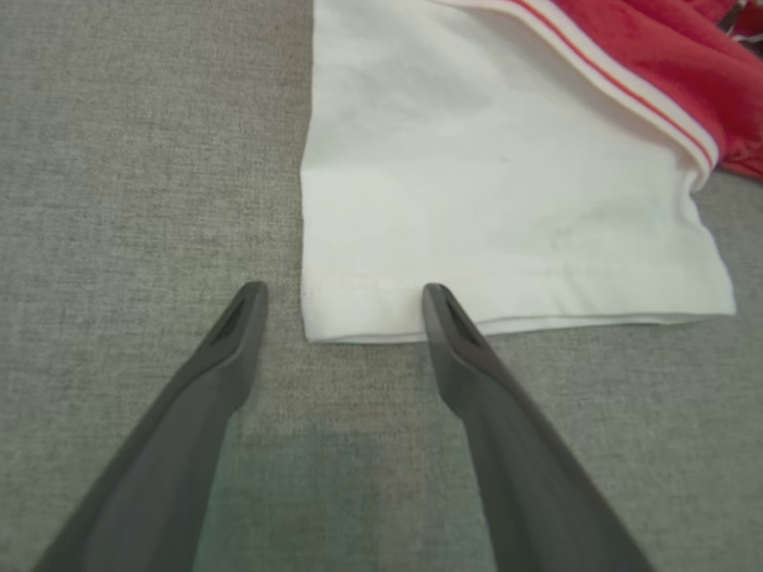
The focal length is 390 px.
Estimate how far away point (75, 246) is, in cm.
10.0
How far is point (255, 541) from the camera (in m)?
0.09
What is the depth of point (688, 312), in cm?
11.0
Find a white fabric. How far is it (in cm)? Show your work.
Location: (494, 187)
Edge pixels: (302, 171), (704, 171)
Size in the image = 704 - 302 = 402 px
Actual size ≈ 12.7 cm
Distance from the camera = focal length · actual size / size in the image = 390 · 12.7 / 402 = 12.3 cm
